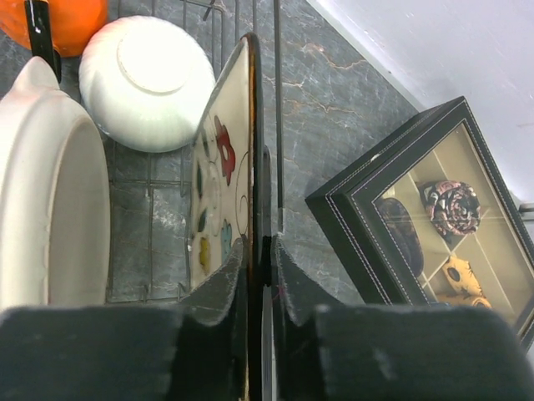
Input: can u tell if the white bowl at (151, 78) is left or right of gripper
Output: Left, no doubt.
Input: How much approach distance remains between the fingertips and the white bowl in centimeters? No need to be exact.
Output: That'd be 15 cm.
